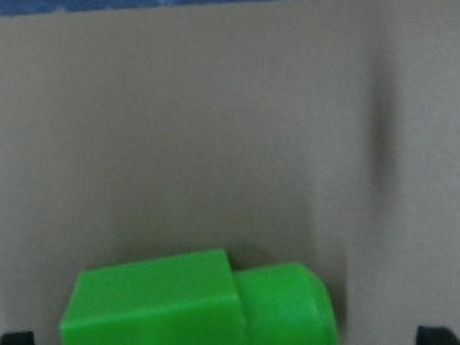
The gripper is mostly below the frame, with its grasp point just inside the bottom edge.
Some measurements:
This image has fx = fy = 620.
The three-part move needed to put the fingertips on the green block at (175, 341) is 1 centimetre to the left, 1 centimetre up and 3 centimetres back.
